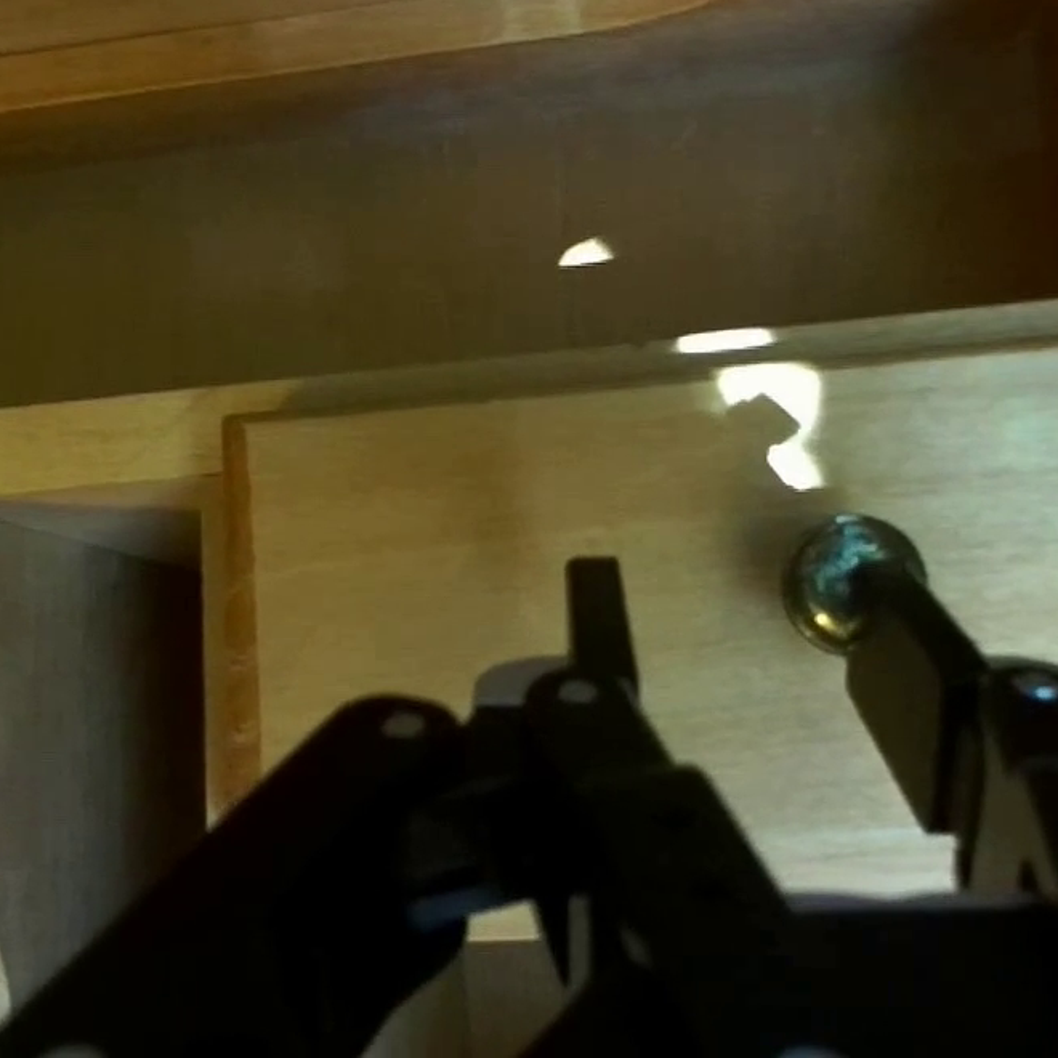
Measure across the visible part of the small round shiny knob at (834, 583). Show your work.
True span ≈ 2.1 cm
Opposite edges: (792, 621), (897, 529)
Span in pixels = √((897 - 792)² + (621 - 529)²) = 140 px
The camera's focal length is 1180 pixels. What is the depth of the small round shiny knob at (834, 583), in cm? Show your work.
Depth = focal length × true span / span in pixels = 1180 × 2.1 / 140 = 17.7 cm
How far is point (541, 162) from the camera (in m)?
0.387
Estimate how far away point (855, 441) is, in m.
0.194
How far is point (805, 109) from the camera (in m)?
0.379
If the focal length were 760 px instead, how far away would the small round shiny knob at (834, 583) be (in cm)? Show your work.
Depth = focal length × true span / span in pixels = 760 × 2.1 / 140 = 11.4 cm
